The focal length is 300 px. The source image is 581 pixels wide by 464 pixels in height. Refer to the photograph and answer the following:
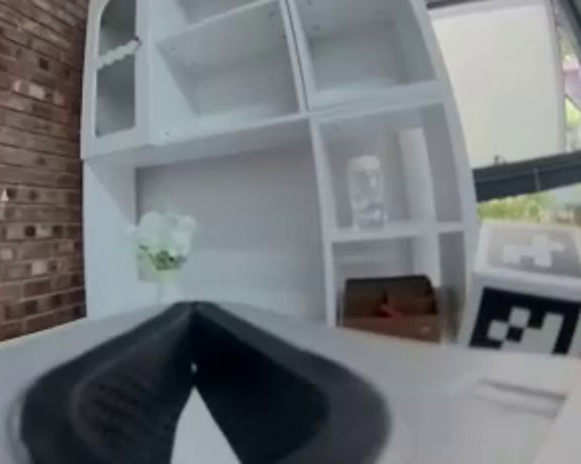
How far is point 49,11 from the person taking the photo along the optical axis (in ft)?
2.030

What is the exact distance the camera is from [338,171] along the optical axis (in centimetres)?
90.8

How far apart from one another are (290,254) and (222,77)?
1.969ft

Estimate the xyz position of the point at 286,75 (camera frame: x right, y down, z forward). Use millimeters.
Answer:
(9, -464, 850)

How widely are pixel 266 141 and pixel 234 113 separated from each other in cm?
19.8

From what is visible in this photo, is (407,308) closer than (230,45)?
Yes

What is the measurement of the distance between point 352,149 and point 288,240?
322 mm

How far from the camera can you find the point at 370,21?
75.6cm

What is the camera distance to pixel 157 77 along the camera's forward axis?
696mm

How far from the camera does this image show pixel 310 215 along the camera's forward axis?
3.003ft

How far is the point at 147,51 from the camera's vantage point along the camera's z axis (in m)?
0.654

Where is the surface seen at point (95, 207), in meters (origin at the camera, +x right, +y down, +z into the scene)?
(-0.578, -0.050, 0.790)

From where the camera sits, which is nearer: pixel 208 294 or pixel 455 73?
pixel 208 294

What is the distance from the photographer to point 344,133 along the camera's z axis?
718 millimetres

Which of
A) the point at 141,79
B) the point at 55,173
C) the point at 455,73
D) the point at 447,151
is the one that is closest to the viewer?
the point at 447,151

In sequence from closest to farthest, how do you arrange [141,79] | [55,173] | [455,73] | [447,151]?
[447,151], [141,79], [55,173], [455,73]

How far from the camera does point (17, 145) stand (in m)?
0.602

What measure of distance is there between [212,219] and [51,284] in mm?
561

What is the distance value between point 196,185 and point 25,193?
547mm

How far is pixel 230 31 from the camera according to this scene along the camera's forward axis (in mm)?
692

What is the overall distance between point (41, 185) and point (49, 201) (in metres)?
0.060

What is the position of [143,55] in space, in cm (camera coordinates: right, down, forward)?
(-37.9, -47.9, 65.9)

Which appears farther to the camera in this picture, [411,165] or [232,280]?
[232,280]
